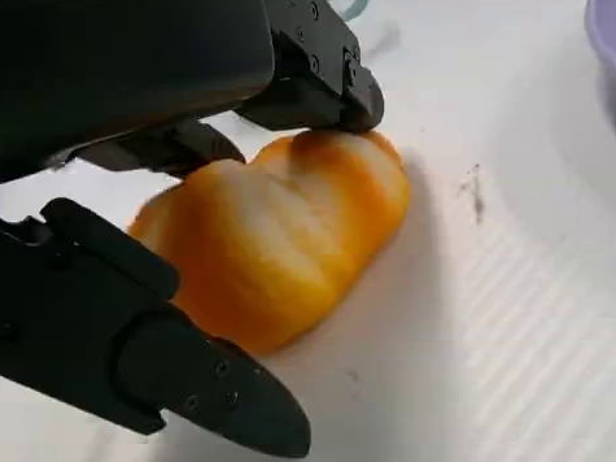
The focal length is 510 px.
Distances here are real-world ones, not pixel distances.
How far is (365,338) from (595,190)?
79 millimetres

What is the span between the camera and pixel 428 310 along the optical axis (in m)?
0.147

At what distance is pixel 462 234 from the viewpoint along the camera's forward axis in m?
0.161

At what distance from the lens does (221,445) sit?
0.147 m

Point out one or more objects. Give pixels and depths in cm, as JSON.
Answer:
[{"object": "loaf", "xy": [279, 236], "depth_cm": 14.0}]

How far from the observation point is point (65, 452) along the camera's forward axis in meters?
0.177

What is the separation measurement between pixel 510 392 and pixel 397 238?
6.6 centimetres

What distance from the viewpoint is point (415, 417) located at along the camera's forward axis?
4.93 inches

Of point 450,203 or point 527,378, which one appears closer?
point 527,378

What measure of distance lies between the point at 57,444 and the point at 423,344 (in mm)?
138

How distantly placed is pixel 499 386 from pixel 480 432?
1.2 centimetres

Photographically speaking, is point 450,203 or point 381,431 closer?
point 381,431

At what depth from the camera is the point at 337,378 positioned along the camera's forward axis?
0.474 feet

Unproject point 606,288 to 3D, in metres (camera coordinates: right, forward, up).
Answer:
(0.072, 0.127, -0.014)

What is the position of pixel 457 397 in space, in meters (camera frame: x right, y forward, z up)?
(0.035, 0.124, -0.040)

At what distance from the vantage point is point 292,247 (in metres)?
0.142

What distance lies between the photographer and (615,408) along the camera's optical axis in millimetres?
107
